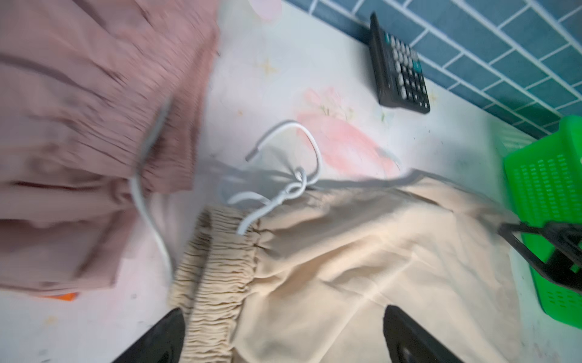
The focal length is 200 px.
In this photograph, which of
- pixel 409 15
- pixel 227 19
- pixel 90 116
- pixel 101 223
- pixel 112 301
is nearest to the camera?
pixel 90 116

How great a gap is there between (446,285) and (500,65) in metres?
0.405

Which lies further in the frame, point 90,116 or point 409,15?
point 409,15

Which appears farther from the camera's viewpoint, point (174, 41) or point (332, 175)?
point (332, 175)

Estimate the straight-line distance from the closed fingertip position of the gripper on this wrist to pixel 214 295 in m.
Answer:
0.074

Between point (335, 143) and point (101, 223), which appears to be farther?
point (335, 143)

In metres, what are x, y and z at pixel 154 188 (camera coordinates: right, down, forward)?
(-0.099, -0.006, 0.156)

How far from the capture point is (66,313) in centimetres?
15.1

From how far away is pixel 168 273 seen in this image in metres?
0.180

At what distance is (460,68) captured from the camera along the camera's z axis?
396 mm

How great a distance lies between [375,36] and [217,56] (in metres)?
0.241

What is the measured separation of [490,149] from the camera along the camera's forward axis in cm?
44.1

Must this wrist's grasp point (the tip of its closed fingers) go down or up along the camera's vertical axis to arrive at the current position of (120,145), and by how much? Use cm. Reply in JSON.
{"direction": "up", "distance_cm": 8.0}

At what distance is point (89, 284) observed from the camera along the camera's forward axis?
0.132 m

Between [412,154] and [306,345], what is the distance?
31.3 centimetres

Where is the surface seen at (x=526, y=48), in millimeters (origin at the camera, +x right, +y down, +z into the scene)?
(419, -240, 353)

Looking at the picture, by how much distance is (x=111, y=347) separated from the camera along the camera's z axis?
158 millimetres

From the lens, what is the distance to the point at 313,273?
201 millimetres

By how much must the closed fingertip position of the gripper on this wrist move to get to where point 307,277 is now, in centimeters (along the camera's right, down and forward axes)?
(2.4, 2.3, 10.4)

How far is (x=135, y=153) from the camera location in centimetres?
13.1

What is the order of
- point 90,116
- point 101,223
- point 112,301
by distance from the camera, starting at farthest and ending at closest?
point 112,301
point 101,223
point 90,116

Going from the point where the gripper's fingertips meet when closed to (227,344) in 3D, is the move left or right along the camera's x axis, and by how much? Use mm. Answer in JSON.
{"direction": "left", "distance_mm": 41}

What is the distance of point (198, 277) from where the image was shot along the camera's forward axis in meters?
0.158

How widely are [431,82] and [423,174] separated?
19.3 centimetres

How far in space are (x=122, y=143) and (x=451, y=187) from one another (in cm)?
42.3

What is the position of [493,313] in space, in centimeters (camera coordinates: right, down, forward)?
(34.3, 17.7, 33.1)

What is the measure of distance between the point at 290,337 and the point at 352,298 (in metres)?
0.073
